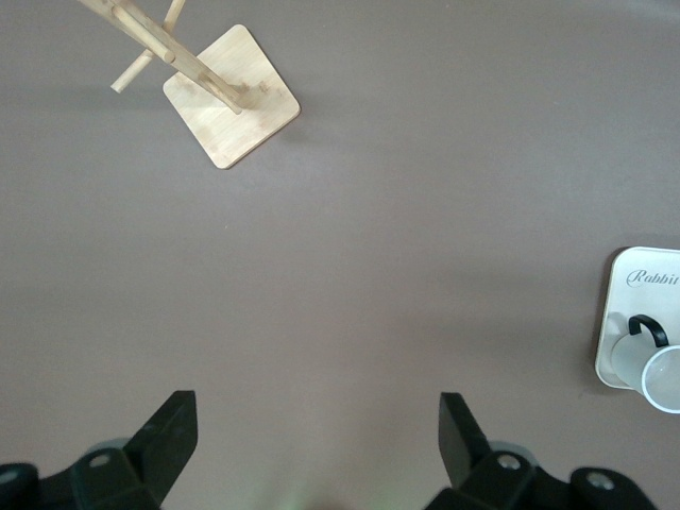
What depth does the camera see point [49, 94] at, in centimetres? Roughly 66.1 centimetres from the viewpoint.
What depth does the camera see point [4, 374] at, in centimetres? 72.7 centimetres or so.
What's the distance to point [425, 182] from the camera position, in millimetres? Depth: 632 millimetres.
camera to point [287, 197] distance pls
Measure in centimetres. 65.1 centimetres.
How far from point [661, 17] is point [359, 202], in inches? approx 19.5 inches
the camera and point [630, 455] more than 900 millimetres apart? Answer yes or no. no
